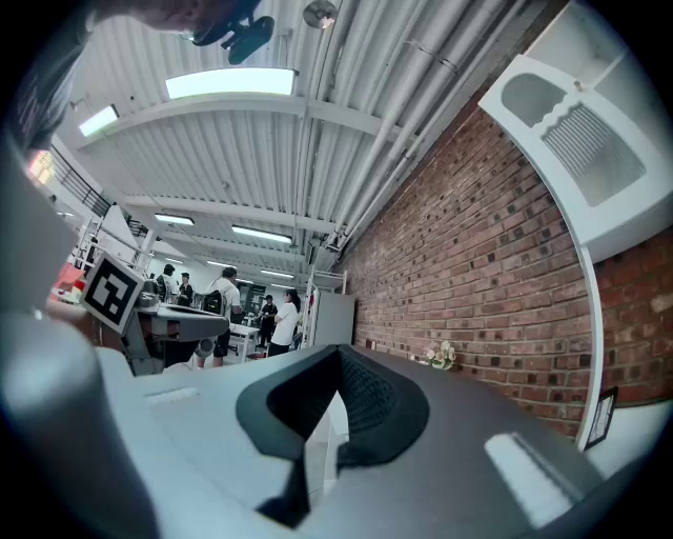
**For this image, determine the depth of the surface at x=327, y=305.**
2019 millimeters

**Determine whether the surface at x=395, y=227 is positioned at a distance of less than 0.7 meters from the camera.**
no

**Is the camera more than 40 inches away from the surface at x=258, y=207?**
yes

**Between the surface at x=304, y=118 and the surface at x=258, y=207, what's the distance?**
1921 millimeters

